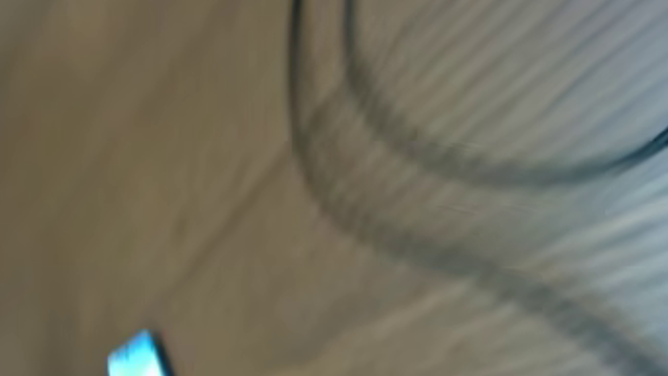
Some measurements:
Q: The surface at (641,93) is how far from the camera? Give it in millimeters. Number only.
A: 247
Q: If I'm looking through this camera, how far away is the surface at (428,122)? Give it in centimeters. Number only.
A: 30.4
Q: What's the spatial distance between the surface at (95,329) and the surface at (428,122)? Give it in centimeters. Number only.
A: 34.9
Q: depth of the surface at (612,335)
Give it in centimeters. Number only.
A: 25.3
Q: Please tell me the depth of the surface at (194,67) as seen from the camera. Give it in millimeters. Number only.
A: 415
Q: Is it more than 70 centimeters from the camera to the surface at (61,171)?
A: nope
